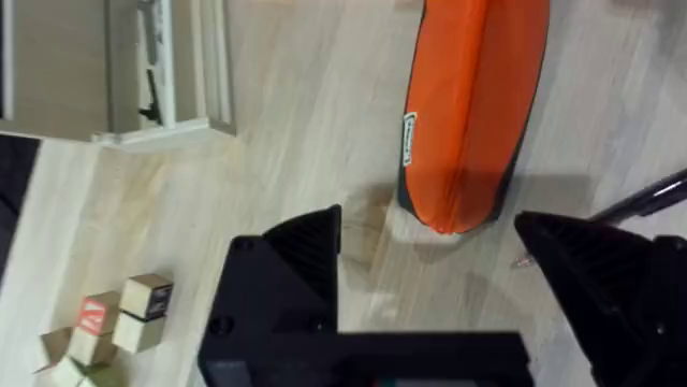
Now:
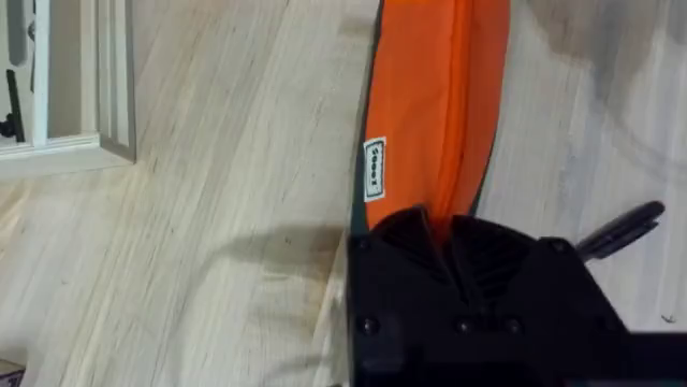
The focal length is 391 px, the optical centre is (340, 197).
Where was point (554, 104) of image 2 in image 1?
[608, 63]
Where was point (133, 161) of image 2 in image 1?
[234, 135]
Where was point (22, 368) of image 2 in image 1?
[171, 283]
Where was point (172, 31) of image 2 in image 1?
[257, 25]
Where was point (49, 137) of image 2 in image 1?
[177, 120]
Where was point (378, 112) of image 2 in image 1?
[416, 88]
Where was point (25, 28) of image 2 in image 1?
[156, 35]
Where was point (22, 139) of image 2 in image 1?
[160, 122]
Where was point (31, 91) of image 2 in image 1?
[163, 85]
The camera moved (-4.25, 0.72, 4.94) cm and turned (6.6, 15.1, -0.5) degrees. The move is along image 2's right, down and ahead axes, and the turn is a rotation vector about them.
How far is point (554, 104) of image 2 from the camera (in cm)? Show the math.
Same point in image 1: (608, 63)
Lens distortion: small
Without the rotation = (608, 63) rotated by (-6.6, -15.1, 0.5) degrees = (473, 127)
Disparity in x = 473 - 554 = -81 px
Pixels from centre = 473 - 340 = 133 px
Depth = (focal length * move right - pixels from centre * move ahead) / disparity = (391 * (-4.25) - 133 * 4.94) / (-81) = (-1661.75 - 657.02) / (-81) = -2318.77 / (-81) = 28.6 cm
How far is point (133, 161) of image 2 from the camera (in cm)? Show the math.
Same point in image 1: (234, 135)
Lens distortion: small
Without the rotation = (234, 135) rotated by (-6.6, -15.1, 0.5) degrees = (114, 175)
Disparity in x = 114 - 133 = -19 px
Pixels from centre = 114 - 340 = -226 px
Depth = (focal length * move right - pixels from centre * move ahead) / disparity = (391 * (-4.25) - (-226) * 4.94) / (-19) = (-1661.75 - (-1116.44)) / (-19) = -545.31 / (-19) = 28.7 cm
